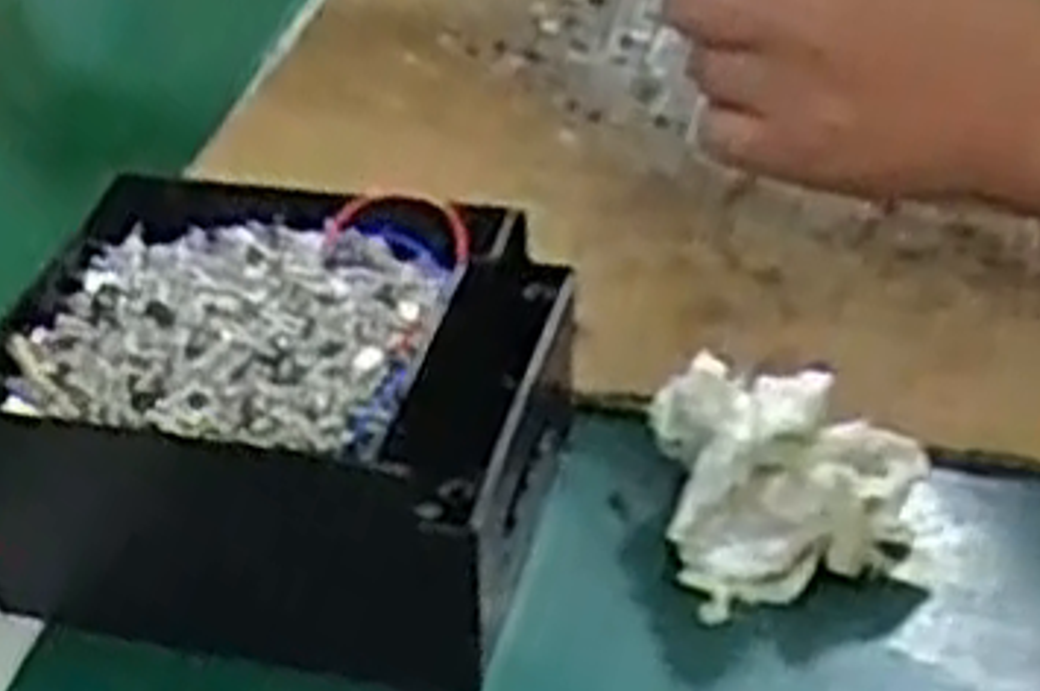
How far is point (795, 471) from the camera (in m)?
0.46
